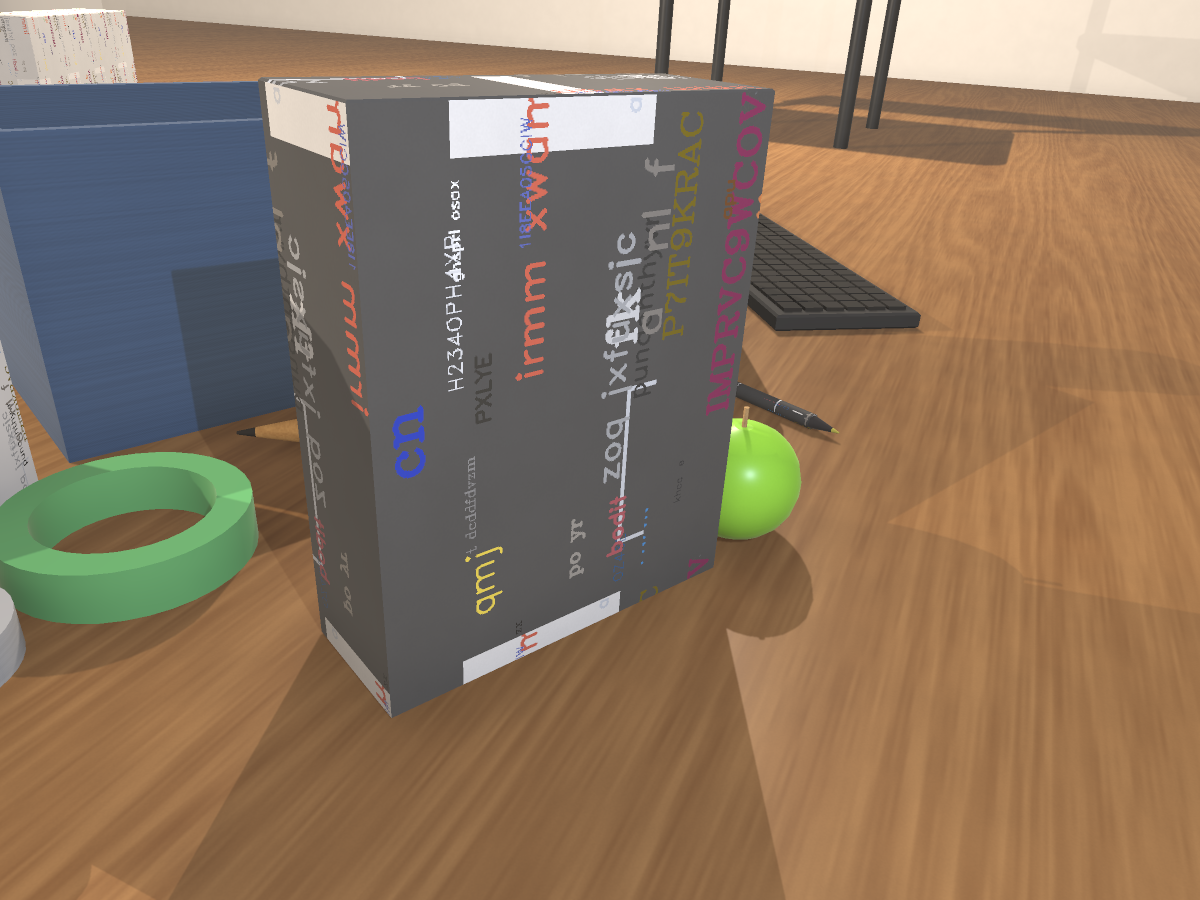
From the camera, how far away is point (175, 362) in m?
0.499

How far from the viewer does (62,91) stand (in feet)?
1.894

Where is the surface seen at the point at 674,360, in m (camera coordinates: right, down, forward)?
(0.029, -0.035, 0.348)

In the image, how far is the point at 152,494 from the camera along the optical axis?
1.445 ft

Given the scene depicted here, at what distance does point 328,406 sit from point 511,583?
0.096 m

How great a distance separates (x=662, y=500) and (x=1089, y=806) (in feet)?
0.616

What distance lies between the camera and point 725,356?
367mm

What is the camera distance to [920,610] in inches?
15.78

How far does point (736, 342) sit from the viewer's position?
1.207 ft

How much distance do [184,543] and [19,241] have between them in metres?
0.181

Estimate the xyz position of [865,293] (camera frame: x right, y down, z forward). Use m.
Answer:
(0.236, -0.139, 0.792)

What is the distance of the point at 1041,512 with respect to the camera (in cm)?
48.6

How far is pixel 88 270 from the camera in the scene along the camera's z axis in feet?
1.484

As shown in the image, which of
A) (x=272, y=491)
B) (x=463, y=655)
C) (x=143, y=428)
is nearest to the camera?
(x=463, y=655)

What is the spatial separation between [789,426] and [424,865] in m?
0.373

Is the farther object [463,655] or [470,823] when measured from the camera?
[463,655]

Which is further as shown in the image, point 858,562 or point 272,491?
point 272,491

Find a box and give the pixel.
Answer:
(508, 349)
